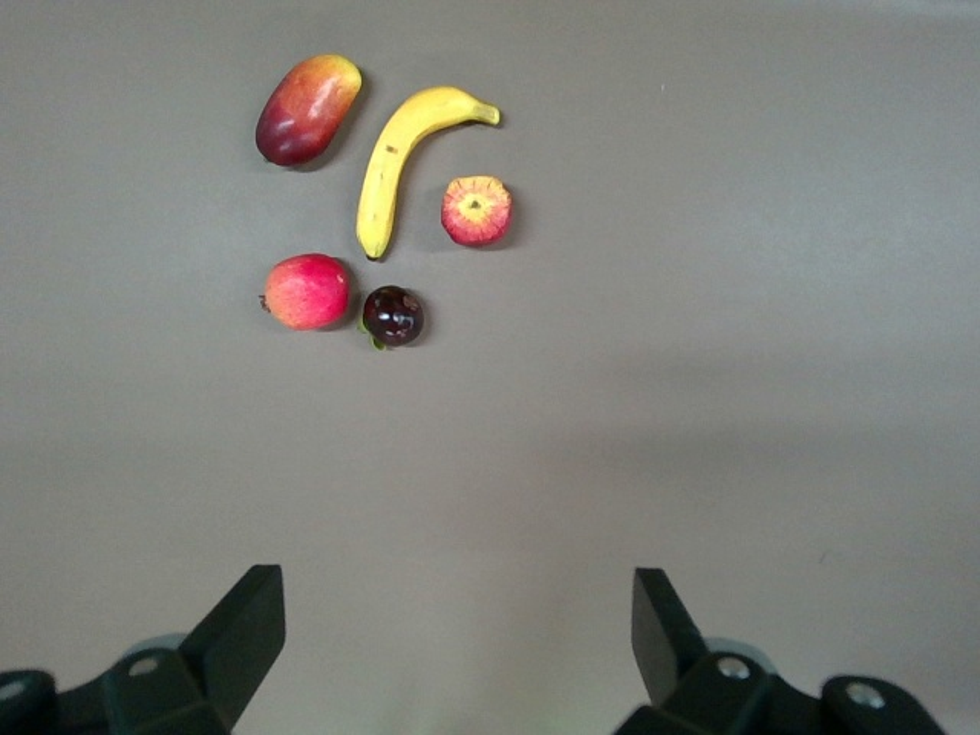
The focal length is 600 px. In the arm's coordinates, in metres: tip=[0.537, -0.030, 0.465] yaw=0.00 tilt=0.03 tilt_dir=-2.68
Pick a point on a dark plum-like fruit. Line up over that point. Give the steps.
Dark plum-like fruit: at (392, 317)
Spot straight below the gripper: (498, 387)
Offset right in the picture ≈ -0.100 m
Offset up in the picture ≈ 0.076 m
Picture right, in the arm's axes = (cos(yaw), sin(yaw)) = (cos(0.00), sin(0.00)) = (1.000, 0.000)
Picture up, in the arm's axes = (-sin(yaw), cos(yaw)) = (0.000, 1.000)
Move = offset right × picture right + offset up × picture up = -0.100 × (1.000, 0.000) + 0.076 × (0.000, 1.000) = (-0.100, 0.076) m
Goal = tip + move = (0.537, -0.030) + (-0.100, 0.076) = (0.437, 0.046) m
Length of the move = √((-0.100)² + 0.076²) = 0.126 m
Already lined up (within 0.02 m)? 0.126 ≥ 0.02, so no
